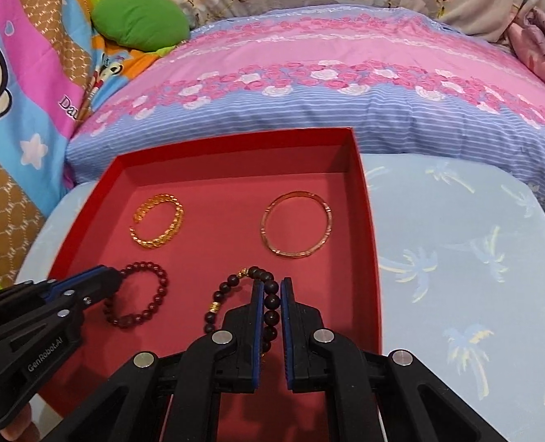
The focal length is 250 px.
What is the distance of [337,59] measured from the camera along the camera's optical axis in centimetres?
33.2

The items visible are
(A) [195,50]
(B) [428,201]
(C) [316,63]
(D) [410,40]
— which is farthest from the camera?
(A) [195,50]

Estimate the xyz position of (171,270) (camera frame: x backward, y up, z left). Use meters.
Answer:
(-0.188, -0.039, 0.080)

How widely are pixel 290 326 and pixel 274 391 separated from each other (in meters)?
0.072

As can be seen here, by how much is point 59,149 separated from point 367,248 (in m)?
0.487

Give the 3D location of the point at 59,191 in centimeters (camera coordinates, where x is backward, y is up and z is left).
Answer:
(-32.2, 5.4, 36.9)

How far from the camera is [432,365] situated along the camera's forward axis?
0.112 m

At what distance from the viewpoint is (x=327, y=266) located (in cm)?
16.8

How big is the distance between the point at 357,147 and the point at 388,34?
536 millimetres

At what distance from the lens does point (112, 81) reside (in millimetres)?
444

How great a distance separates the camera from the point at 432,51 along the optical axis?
0.365 m

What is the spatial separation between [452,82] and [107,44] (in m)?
0.855

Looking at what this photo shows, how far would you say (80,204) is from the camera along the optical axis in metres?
0.278

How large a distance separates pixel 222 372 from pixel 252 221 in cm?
14.6

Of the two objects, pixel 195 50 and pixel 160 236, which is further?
pixel 195 50

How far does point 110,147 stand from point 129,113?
68mm

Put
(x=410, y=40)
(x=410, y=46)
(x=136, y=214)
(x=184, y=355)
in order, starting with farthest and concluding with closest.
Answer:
1. (x=410, y=40)
2. (x=410, y=46)
3. (x=136, y=214)
4. (x=184, y=355)

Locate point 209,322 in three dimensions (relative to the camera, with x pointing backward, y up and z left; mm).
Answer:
(-154, -67, 42)

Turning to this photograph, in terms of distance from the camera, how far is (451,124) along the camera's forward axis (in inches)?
8.47

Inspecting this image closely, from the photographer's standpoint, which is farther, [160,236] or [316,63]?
[316,63]

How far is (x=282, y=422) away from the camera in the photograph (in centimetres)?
11.0

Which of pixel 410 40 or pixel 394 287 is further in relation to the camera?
pixel 410 40

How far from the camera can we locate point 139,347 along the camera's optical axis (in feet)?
0.493
